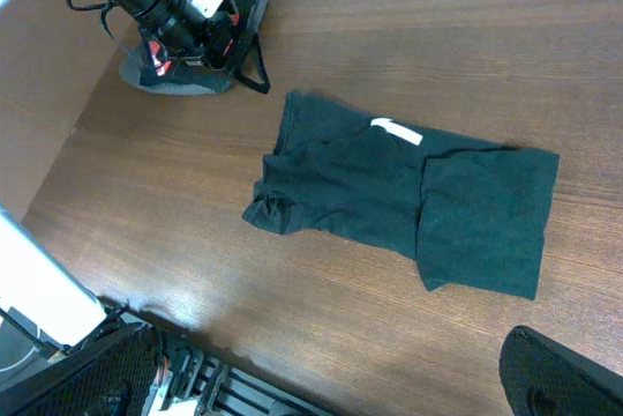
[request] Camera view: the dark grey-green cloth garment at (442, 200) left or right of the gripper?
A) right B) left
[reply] A
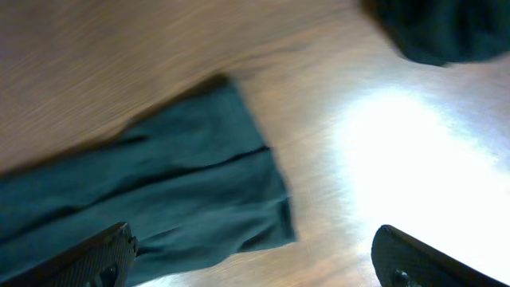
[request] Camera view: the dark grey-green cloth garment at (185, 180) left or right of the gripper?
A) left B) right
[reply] A
